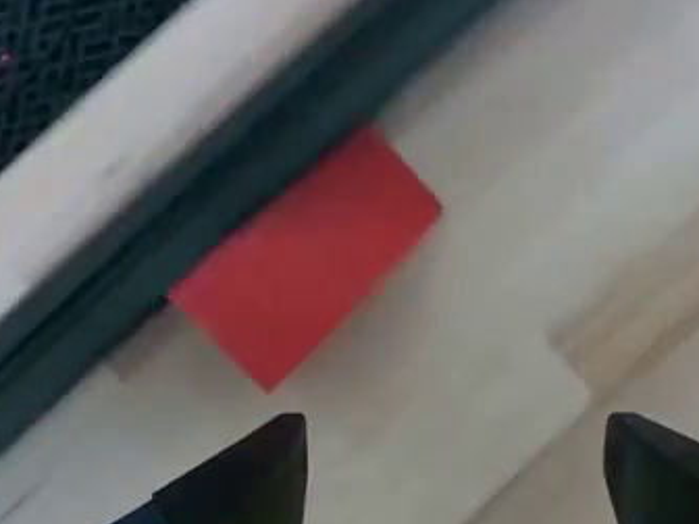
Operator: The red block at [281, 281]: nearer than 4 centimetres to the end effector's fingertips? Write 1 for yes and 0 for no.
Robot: 0
